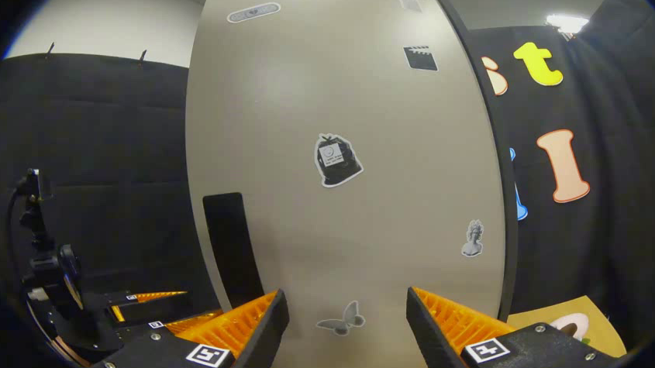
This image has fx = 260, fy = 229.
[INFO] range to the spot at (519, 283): 24.2 inches
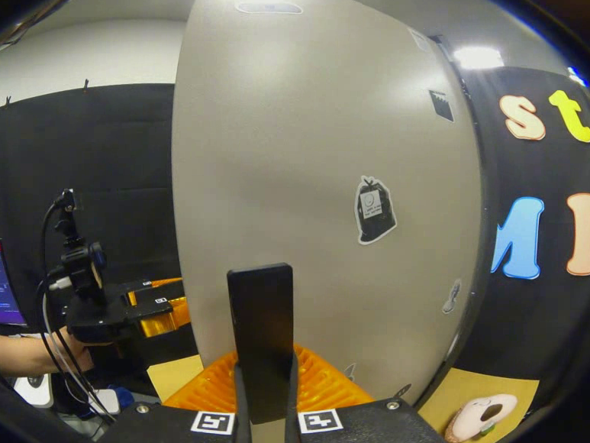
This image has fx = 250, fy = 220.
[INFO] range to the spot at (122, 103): 17.4 inches
